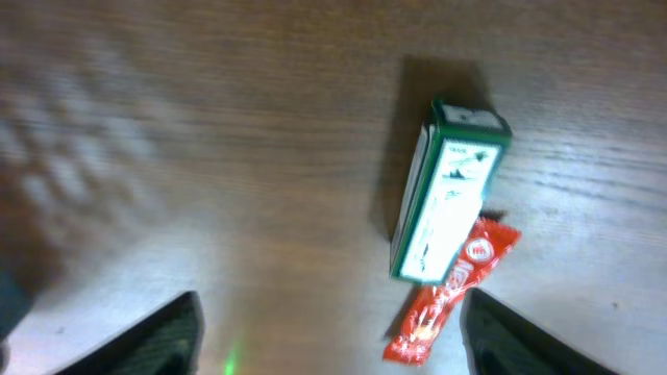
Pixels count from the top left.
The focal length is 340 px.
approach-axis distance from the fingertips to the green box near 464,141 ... 6.0 cm
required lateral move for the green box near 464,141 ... right
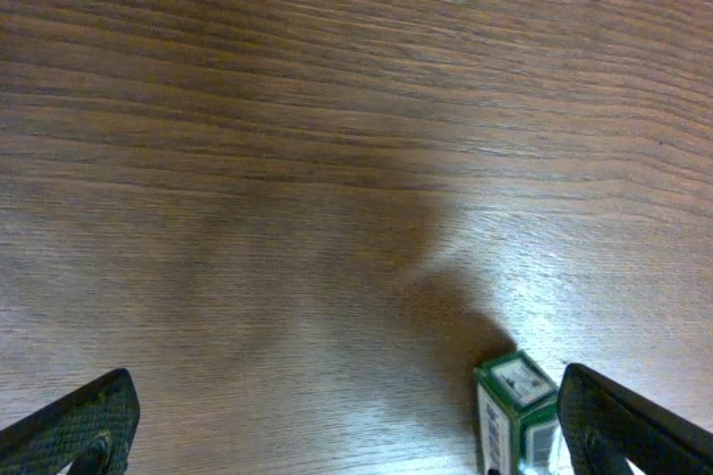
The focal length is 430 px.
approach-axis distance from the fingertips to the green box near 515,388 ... 6.7 cm
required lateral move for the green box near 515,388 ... right
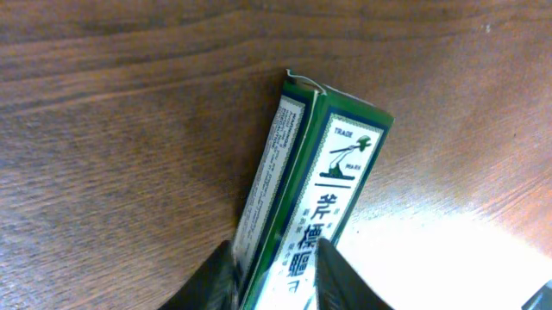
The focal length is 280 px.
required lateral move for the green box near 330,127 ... right
